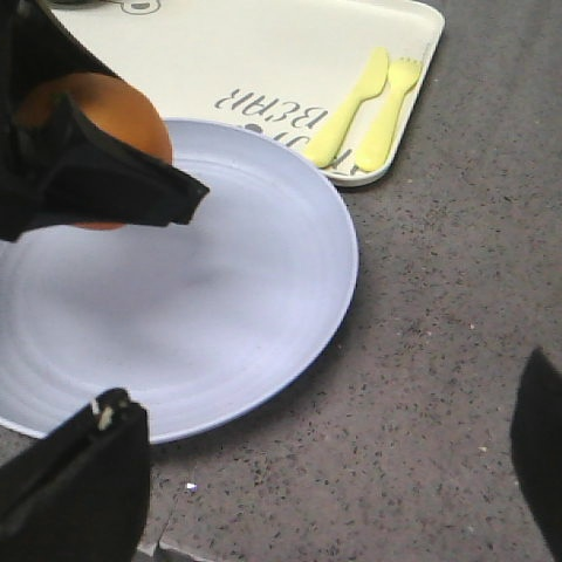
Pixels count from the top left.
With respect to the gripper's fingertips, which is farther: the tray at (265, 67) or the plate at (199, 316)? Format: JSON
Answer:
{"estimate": "tray"}
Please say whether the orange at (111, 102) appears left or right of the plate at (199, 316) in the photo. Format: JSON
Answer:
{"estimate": "left"}
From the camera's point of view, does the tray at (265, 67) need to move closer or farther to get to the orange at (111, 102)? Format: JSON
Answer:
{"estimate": "closer"}
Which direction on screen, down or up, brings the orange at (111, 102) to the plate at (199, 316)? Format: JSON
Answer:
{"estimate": "down"}
